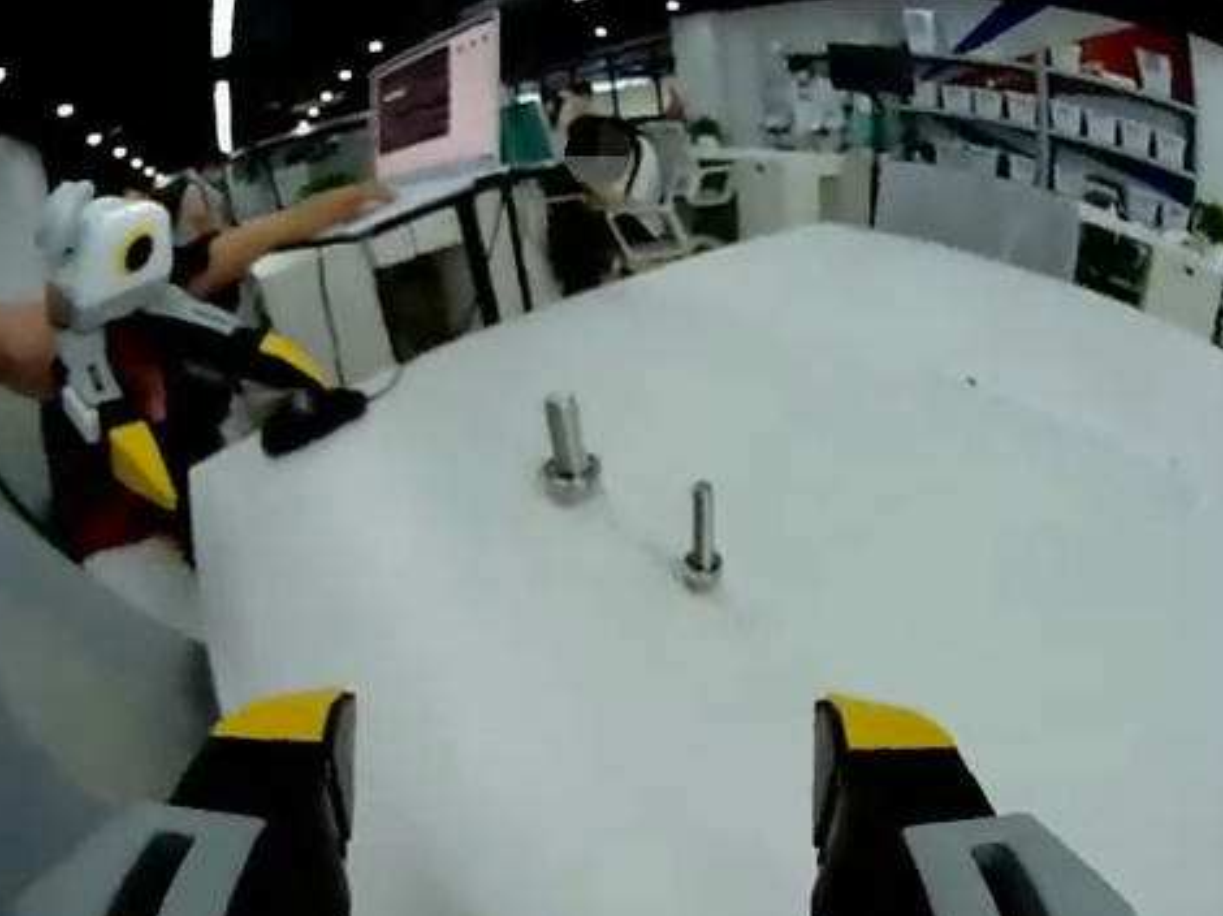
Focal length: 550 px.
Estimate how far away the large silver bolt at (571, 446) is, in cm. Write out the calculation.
Physical size ≈ 6.7 cm
Edges: (571, 396), (571, 503)
Size in pixels = 503 − 396 = 107 px
Distance = focal length × physical size ÷ size in pixels = 550 × 6.7 ÷ 107 = 34.4 cm
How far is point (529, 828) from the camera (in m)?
0.176
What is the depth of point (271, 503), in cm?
39.4
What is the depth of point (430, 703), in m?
0.231
